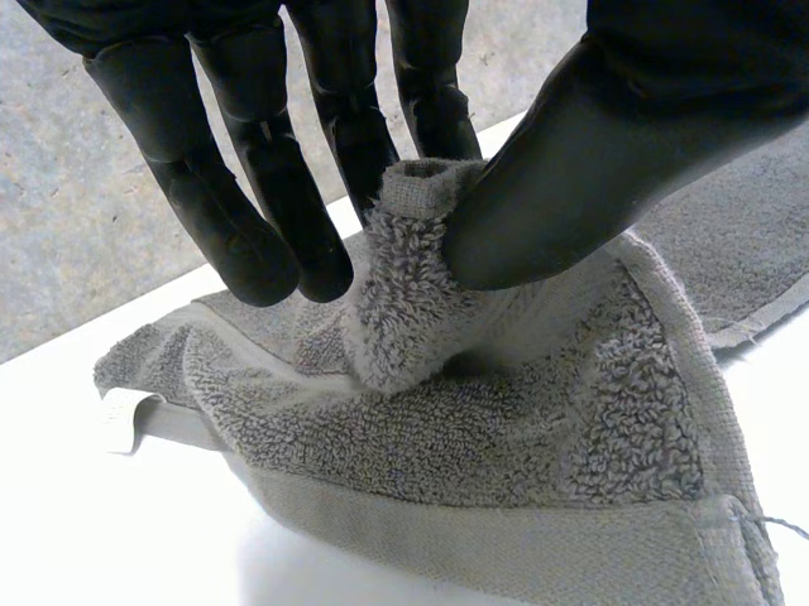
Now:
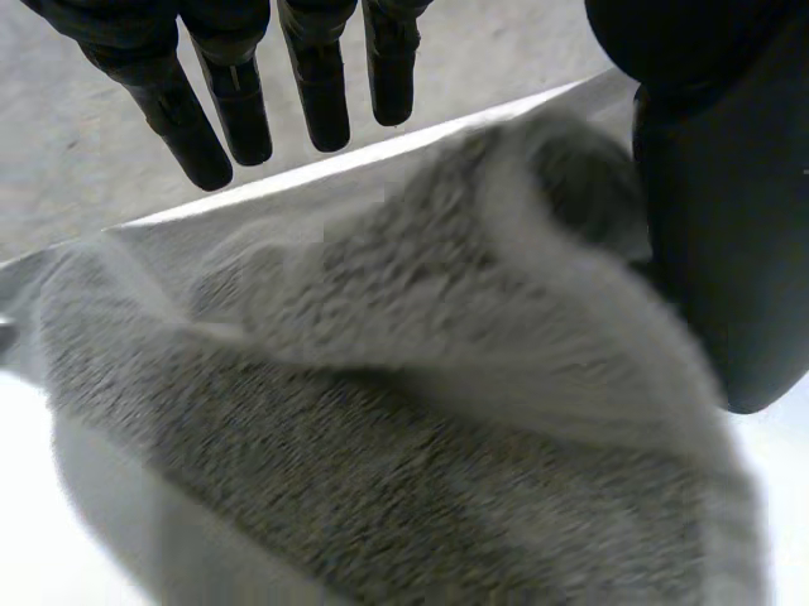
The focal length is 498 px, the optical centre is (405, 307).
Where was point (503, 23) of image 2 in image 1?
[487, 47]
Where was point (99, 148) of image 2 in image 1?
[138, 217]
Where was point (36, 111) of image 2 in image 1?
[81, 192]
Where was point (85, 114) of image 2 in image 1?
[123, 188]
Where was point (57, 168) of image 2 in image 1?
[104, 241]
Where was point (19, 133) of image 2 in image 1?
[68, 214]
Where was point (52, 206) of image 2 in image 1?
[102, 276]
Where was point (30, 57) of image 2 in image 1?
[73, 145]
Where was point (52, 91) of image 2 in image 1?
[93, 172]
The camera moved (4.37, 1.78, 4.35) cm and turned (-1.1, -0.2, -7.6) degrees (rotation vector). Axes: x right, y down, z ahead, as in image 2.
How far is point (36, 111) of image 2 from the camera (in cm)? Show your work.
In image 1: (81, 192)
Lens distortion: small
Without the rotation = (81, 192) rotated by (1.1, 0.2, 7.6) degrees = (100, 140)
Parallax in x = 100 - 36 = 64 px
Pixels from centre = 100 - 405 = -305 px
Depth = (focal length · move right - pixels from centre · move ahead) / parallax = (498 · 4.37 - (-305) · 4.35) / 64 = (2176.26 - (-1326.75)) / 64 = 3503.01 / 64 = 54.7 cm
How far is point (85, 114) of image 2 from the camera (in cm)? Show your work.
In image 1: (123, 188)
Lens distortion: small
Without the rotation = (123, 188) rotated by (1.1, 0.2, 7.6) degrees = (143, 142)
Parallax in x = 143 - 85 = 58 px
Pixels from centre = 143 - 405 = -262 px
Depth = (focal length · move right - pixels from centre · move ahead) / parallax = (498 · 4.37 - (-262) · 4.35) / 58 = (2176.26 - (-1139.7)) / 58 = 3315.96 / 58 = 57.2 cm
